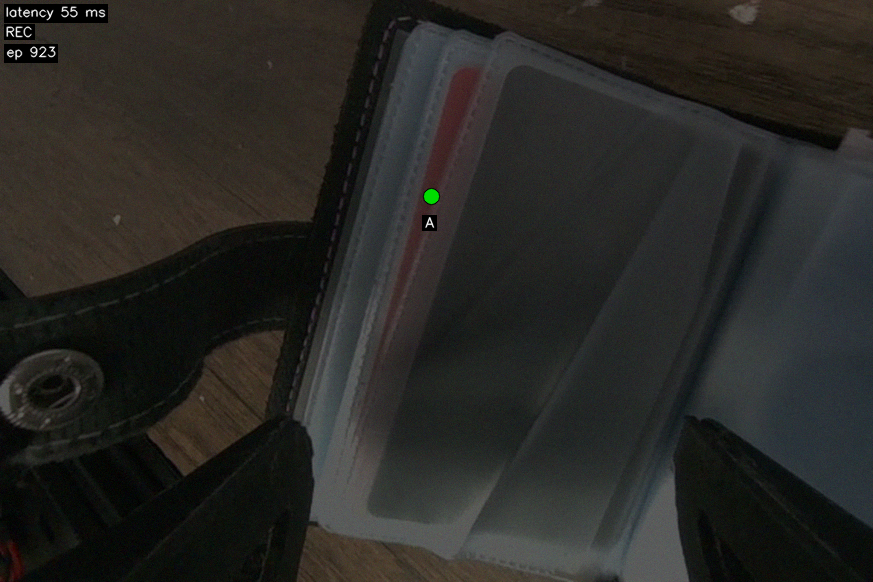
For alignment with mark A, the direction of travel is left.
